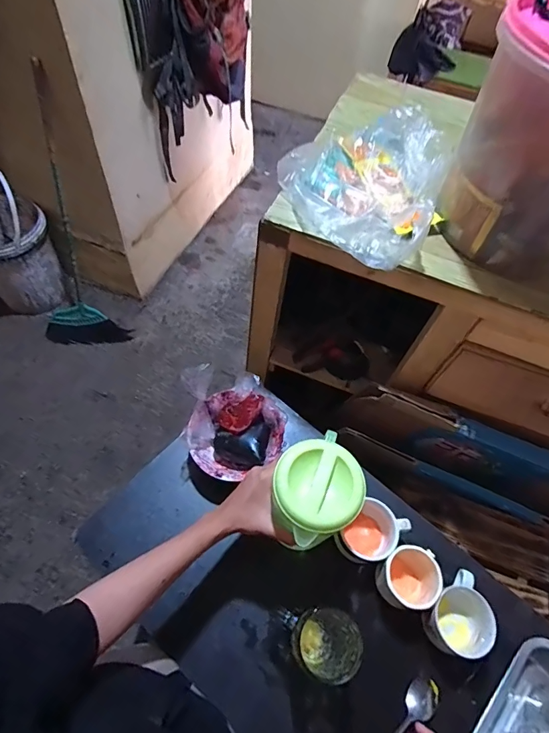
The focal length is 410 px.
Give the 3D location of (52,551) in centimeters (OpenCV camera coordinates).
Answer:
(-66.7, 55.6, 122.4)

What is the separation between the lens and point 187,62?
1.342m

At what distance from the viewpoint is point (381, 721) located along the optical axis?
525mm

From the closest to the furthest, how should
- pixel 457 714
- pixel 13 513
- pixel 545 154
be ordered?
pixel 545 154, pixel 457 714, pixel 13 513

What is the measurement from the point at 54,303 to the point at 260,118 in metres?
1.678

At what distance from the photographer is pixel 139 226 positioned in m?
1.589

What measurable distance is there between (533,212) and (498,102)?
13.3cm

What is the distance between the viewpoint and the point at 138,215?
5.135 ft

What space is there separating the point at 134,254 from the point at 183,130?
19.41 inches

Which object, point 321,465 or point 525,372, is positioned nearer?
point 321,465

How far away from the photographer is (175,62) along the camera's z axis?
4.378 ft

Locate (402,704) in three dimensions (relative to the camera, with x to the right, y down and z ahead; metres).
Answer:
(0.166, 0.441, 0.532)

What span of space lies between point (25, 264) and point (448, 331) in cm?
147.7

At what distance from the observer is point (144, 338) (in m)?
1.622

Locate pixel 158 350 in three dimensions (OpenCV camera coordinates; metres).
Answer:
(-0.462, -0.065, 1.620)

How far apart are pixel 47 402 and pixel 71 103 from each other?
97.5 centimetres

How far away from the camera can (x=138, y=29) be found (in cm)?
123.7

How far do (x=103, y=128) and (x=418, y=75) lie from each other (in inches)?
67.72

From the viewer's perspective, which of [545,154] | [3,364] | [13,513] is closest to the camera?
[545,154]

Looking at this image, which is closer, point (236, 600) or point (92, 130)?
point (236, 600)

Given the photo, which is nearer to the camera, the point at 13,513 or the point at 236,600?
the point at 236,600

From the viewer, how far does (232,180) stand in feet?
7.030

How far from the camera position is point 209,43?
127.7cm
